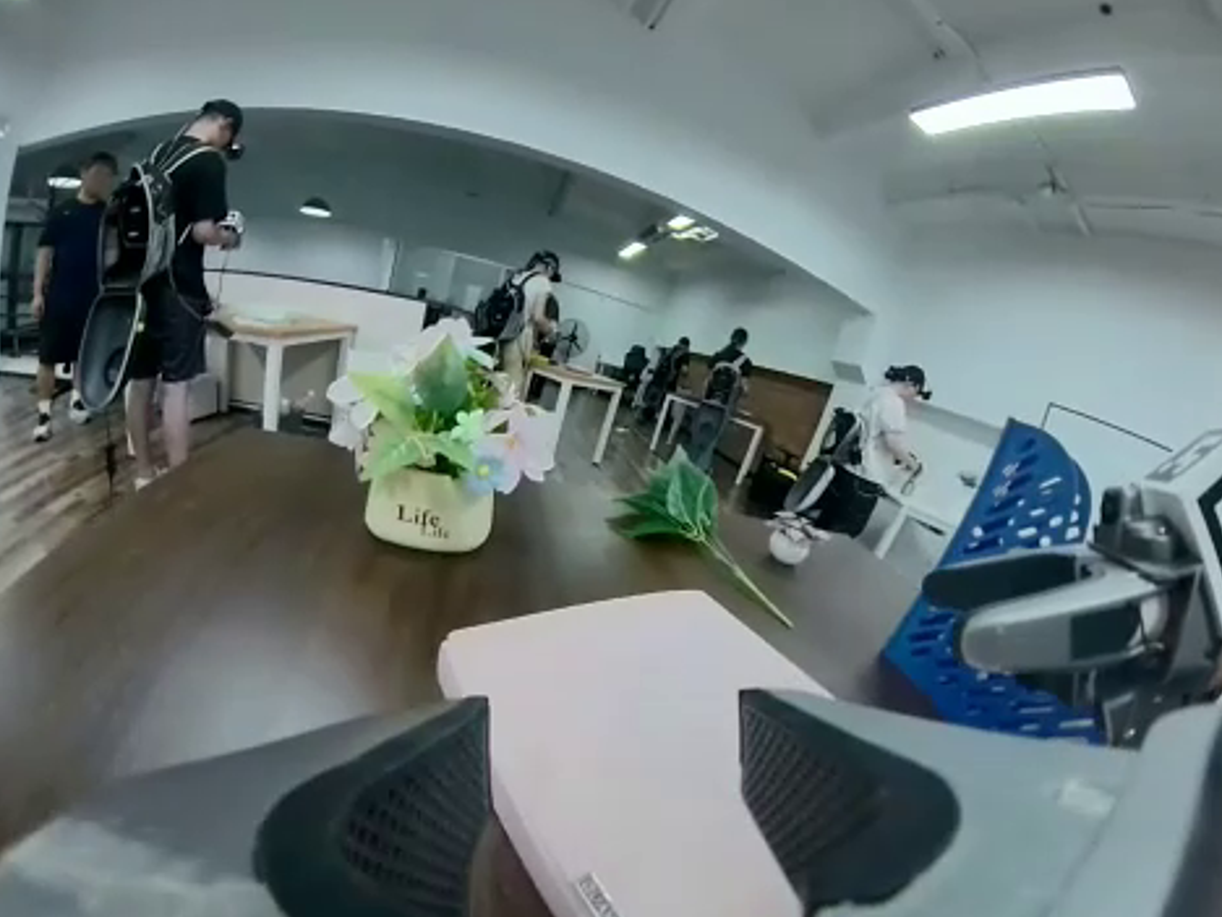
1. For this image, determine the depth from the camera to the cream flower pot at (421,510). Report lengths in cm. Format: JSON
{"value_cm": 32.7}
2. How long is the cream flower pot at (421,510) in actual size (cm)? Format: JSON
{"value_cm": 11.9}
